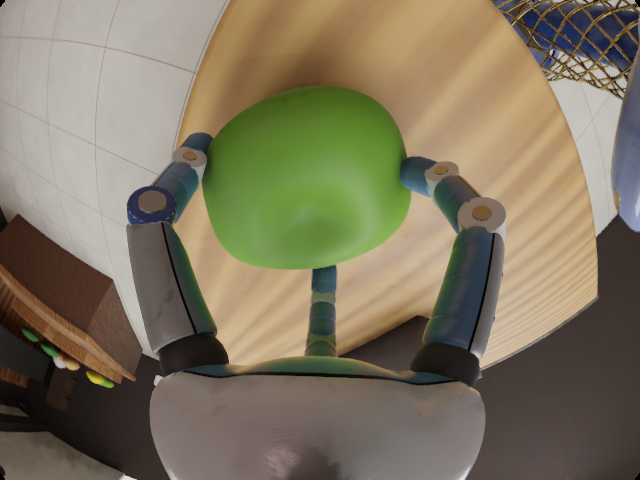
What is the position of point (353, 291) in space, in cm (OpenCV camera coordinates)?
(4.1, 6.3, 28.6)

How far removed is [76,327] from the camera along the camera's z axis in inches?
51.28

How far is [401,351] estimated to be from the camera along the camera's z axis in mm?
319

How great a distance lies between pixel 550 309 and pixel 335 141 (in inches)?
24.92

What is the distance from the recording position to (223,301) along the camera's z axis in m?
0.32

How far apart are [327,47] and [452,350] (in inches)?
6.41

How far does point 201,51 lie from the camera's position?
0.66 meters

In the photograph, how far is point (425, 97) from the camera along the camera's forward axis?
132 mm

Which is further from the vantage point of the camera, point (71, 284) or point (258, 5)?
point (71, 284)

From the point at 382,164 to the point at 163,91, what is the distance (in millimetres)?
1172

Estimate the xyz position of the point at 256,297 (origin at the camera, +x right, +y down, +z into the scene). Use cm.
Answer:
(-8.5, 7.7, 30.6)

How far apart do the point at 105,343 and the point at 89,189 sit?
203.3cm

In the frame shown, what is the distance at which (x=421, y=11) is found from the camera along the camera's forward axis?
9.0 cm

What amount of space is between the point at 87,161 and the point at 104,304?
163.9 centimetres

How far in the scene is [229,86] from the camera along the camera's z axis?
0.13m

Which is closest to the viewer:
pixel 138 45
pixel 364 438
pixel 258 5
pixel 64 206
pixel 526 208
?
pixel 364 438

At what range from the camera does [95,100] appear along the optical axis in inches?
27.89

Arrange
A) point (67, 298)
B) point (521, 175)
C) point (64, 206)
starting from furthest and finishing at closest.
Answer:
point (67, 298) > point (64, 206) > point (521, 175)

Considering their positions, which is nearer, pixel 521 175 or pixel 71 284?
pixel 521 175

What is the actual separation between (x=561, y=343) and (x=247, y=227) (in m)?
2.72

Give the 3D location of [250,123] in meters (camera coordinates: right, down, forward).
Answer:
(-0.027, -0.045, 0.083)

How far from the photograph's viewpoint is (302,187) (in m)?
0.10

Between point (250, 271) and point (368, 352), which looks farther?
point (368, 352)
